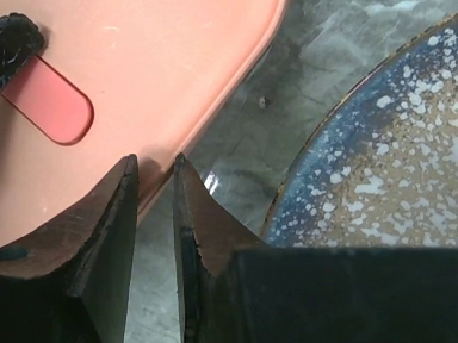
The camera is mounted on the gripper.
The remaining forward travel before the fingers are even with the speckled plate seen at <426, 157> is 0.6in.
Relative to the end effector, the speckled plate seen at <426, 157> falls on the right.
